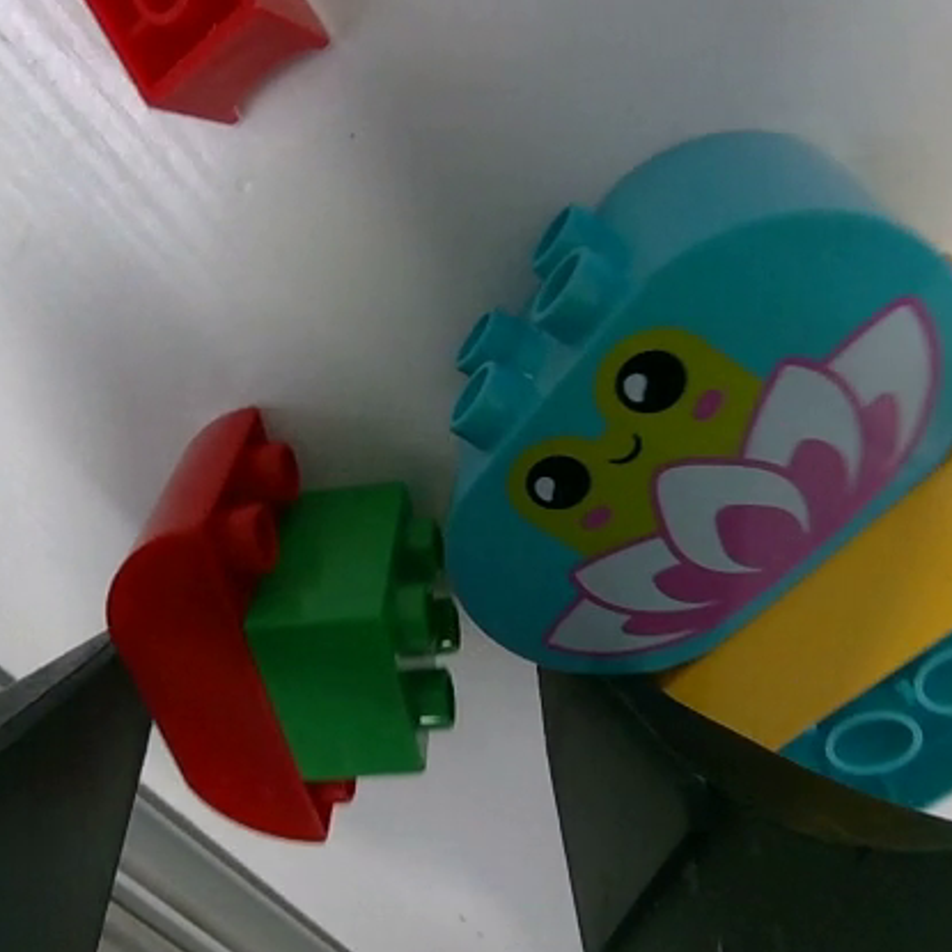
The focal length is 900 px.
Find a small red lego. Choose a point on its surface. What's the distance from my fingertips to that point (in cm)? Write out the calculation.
Where the fingertips would meet: at (342, 646), depth: about 14.9 cm
Small red lego: at (182, 592), depth: about 11.5 cm
Forward = object depth - fingertip depth = 11.5 - 14.9 = -3.4 cm
Right of the fingertips: about -1.9 cm
Down from the fingertips: about -1.1 cm
Straight-line distance = sqrt(forward^2 + right^2 + down^2) = sqrt((-3.4)^2 + (-1.9)^2 + (-1.1)^2) = 4.0 cm
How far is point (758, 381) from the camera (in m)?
0.09
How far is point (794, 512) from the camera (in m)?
0.10
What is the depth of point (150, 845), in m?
0.21
